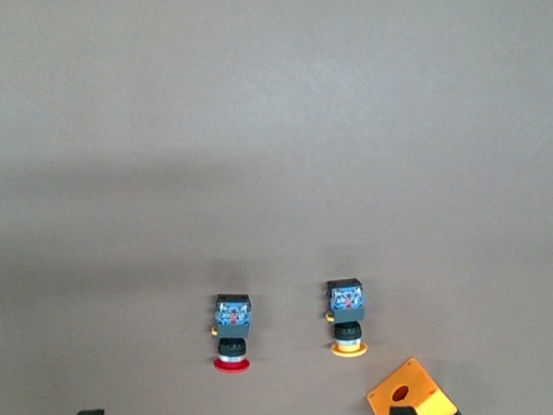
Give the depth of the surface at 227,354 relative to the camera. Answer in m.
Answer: 0.483
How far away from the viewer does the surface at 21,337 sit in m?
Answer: 0.494
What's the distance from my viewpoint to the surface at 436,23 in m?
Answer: 0.476
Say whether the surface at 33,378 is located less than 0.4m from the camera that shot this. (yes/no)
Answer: no
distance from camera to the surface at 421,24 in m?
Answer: 0.475
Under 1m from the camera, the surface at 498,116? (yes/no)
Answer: yes
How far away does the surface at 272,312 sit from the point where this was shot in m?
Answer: 0.511
